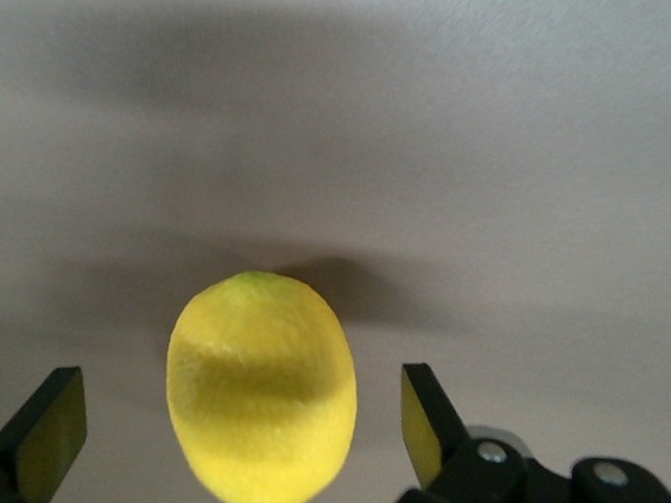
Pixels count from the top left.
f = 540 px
Q1. Tell me the gap between the fingertips and the lemon at (x=262, y=382). (Unit: inches) Format: JSON
A1. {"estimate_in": 0.7}

